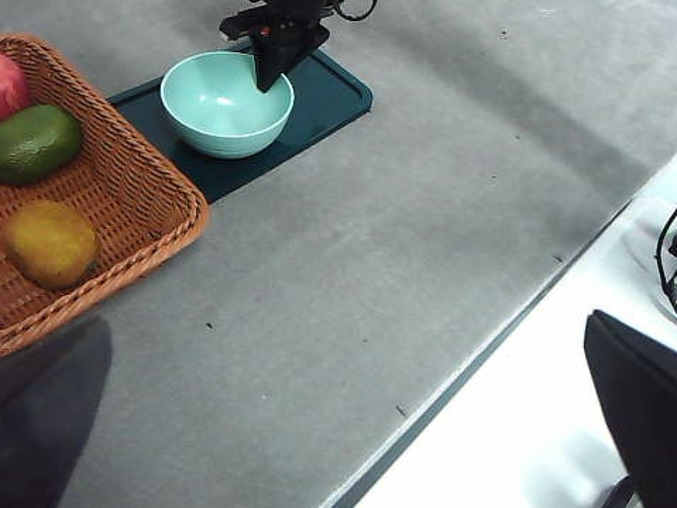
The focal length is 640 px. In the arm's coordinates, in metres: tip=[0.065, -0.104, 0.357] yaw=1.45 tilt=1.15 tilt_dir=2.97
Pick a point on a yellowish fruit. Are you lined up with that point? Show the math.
Yellowish fruit: at (51, 240)
Where the gripper would land if lowered straight down: below the picture
Offset right in the picture ≈ -0.186 m
Offset up in the picture ≈ 0.231 m
Picture right, in the arm's axes = (cos(yaw), sin(yaw)) = (cos(1.45), sin(1.45)) = (0.121, 0.993)
Picture up, in the arm's axes = (-sin(yaw), cos(yaw)) = (-0.993, 0.121)
Move = offset right * picture right + offset up * picture up = -0.186 * (0.121, 0.993) + 0.231 * (-0.993, 0.121) = (-0.252, -0.157) m
Goal = tip + move = (0.065, -0.104) + (-0.252, -0.157) = (-0.187, -0.261) m
Length of the move = sqrt((-0.252)^2 + (-0.157)^2) = 0.297 m
Lined up (within 0.02 m)? 0.297 >= 0.02, so no
